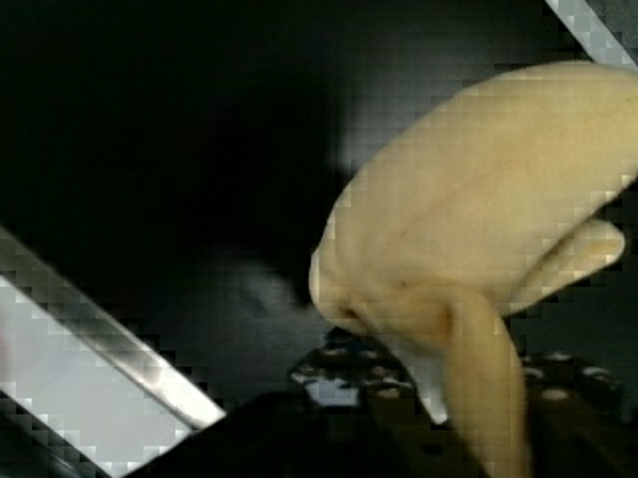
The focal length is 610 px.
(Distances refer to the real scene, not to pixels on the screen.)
Quick check: how far is point [527, 439] from point [605, 307]? Round it.
=> 31cm.
How much farther from the camera is point [168, 435] than point [527, 439]? Round it.
=> 31cm.
Give me the range from the camera to point [519, 439]. Round it.
=> 12cm.
